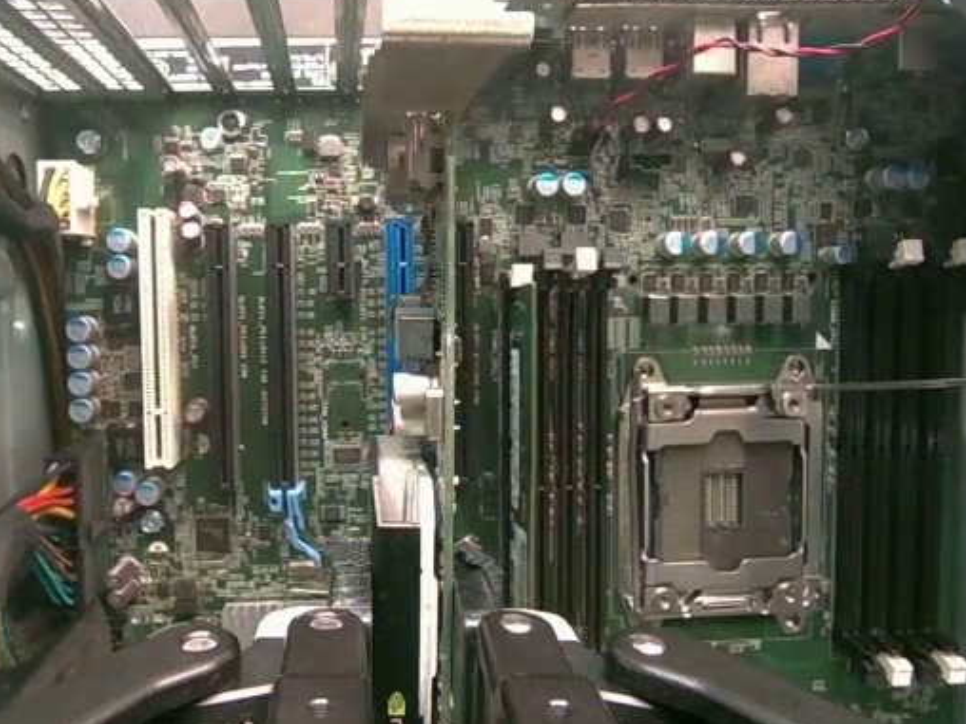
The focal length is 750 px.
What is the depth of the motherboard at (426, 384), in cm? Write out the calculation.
Real span ≈ 31.5 cm
Endpoints: (72, 376), (956, 397)
Span in pixels = √((956 − 72)² + (397 − 376)²) = 884 px
Distance from the camera = focal length × real span ÷ span in pixels = 750 × 31.5 ÷ 884 = 26.7 cm
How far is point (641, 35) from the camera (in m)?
0.244
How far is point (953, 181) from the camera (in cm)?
26.5
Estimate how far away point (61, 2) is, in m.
0.168
